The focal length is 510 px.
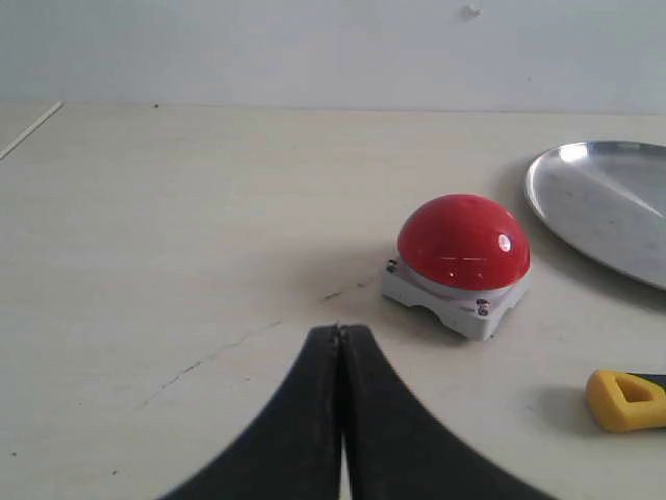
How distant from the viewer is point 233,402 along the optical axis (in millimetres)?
314

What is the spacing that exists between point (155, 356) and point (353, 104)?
449 millimetres

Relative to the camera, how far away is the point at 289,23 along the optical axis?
621mm

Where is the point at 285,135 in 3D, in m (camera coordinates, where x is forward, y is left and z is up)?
(0.626, 0.056, 0.111)

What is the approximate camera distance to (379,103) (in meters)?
0.684

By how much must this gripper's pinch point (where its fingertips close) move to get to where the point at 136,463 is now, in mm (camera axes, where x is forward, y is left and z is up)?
(163, 108, -97)

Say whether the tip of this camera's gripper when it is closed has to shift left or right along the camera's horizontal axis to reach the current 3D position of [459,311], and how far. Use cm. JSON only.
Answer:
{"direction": "right", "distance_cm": 8.1}

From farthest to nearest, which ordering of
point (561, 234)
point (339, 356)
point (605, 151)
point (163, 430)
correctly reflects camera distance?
point (605, 151), point (561, 234), point (163, 430), point (339, 356)

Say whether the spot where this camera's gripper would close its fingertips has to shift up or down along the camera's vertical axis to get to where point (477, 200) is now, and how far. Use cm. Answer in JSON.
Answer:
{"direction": "up", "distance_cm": 5.0}

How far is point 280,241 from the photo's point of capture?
449 millimetres

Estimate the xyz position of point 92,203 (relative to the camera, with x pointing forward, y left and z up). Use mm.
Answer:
(496, 230, 22)

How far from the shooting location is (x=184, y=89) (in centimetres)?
68.0

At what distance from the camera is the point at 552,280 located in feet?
1.337

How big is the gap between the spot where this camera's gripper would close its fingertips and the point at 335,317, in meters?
0.256

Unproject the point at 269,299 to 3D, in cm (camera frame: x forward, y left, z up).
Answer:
(38.9, 4.7, -5.5)

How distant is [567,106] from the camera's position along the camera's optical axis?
677 millimetres

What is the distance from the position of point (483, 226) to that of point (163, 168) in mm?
366

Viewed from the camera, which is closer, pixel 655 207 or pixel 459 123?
pixel 655 207

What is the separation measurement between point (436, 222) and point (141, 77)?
0.507 meters

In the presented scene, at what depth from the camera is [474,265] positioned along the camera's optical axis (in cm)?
31.4

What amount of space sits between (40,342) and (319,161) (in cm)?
32.4

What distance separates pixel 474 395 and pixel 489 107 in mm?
462

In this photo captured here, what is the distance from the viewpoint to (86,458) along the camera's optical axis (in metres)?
0.284

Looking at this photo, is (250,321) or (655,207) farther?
(655,207)

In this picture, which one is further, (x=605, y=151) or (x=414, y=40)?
(x=414, y=40)

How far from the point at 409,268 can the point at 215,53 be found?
44.3 cm

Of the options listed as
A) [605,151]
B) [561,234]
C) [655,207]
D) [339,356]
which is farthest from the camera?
[605,151]
